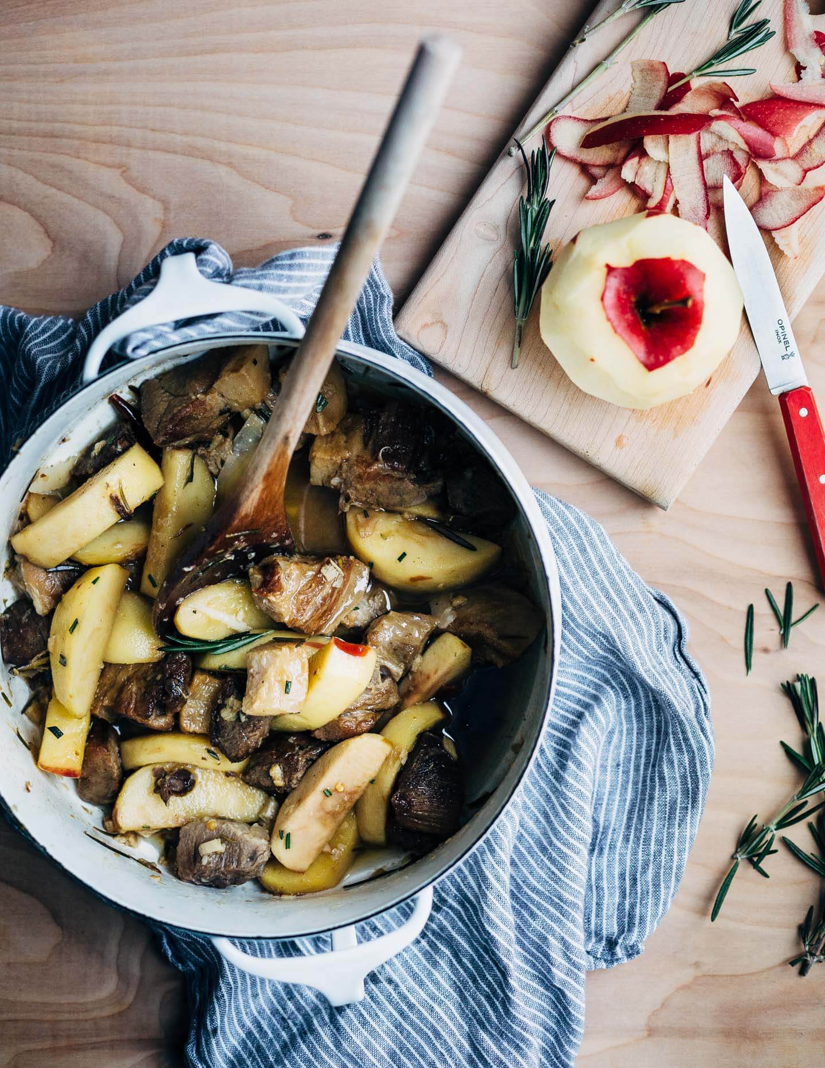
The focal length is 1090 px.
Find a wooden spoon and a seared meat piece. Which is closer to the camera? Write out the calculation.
Wooden spoon: pixel (317, 348), depth ≈ 38.1 cm
Seared meat piece: pixel (379, 459), depth ≈ 47.9 cm
Comparison: 38.1 < 47.9
Closer: wooden spoon
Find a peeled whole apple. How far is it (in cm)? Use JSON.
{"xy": [640, 310], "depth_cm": 48.8}
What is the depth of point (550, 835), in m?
0.51
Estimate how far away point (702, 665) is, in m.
0.54
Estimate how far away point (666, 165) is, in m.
0.51
